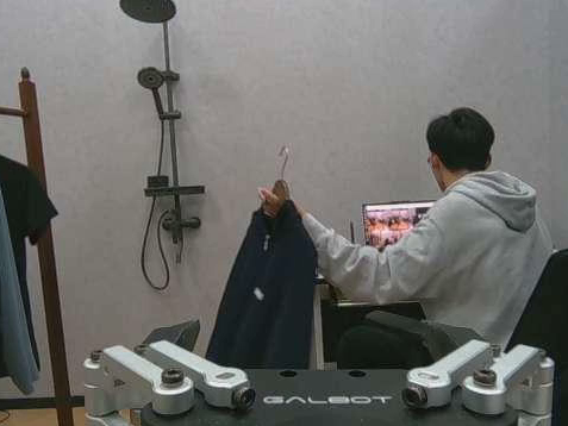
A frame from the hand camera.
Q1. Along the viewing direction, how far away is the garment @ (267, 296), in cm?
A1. The z-distance from the camera to the garment @ (267, 296) is 108.0 cm.

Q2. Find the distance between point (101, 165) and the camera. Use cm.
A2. Relative to the camera, point (101, 165) sits at a depth of 238.0 cm.

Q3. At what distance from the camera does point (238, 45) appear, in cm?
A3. In camera coordinates, point (238, 45) has a depth of 230.1 cm.

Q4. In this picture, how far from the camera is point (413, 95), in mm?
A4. Along the camera's viewing axis, point (413, 95) is 2264 mm out.

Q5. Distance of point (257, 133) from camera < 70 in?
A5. no

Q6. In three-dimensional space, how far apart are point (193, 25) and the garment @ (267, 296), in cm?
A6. The direct distance between point (193, 25) and the garment @ (267, 296) works out to 170.8 cm.

